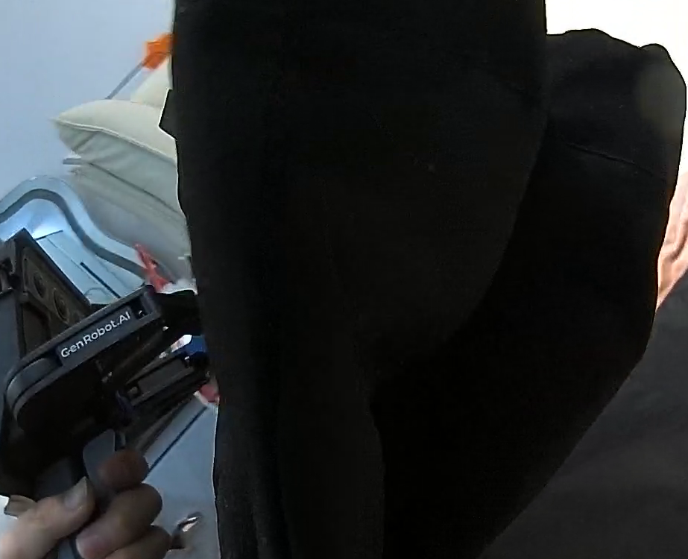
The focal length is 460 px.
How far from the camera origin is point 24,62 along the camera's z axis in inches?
27.82

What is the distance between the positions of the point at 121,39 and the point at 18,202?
376mm

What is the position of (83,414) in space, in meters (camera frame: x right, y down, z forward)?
(-0.121, 0.057, 0.182)

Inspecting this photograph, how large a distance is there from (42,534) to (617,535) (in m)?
0.34

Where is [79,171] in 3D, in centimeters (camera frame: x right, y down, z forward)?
(-39.5, -18.4, 61.0)

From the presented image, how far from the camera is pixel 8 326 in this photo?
7.20 inches

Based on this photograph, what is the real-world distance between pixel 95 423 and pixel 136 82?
2.528 ft

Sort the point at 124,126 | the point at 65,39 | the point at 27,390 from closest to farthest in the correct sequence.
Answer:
the point at 27,390
the point at 124,126
the point at 65,39

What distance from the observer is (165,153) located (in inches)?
21.84

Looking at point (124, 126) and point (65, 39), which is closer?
point (124, 126)

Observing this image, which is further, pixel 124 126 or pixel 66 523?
pixel 124 126

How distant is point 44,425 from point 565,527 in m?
0.33

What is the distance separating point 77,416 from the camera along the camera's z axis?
7.08 inches

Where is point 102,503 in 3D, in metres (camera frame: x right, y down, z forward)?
(-0.112, 0.098, 0.172)

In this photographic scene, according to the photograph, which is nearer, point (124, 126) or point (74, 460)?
point (74, 460)

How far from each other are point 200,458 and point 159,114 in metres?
0.47

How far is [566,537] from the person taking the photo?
25.6 cm

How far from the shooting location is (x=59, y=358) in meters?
0.17

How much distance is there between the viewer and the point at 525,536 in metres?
0.28

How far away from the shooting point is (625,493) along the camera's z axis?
252 millimetres

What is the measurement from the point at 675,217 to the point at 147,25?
91.4 centimetres

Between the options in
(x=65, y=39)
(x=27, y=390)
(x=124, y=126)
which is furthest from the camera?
(x=65, y=39)

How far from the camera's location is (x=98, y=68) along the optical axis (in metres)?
0.74
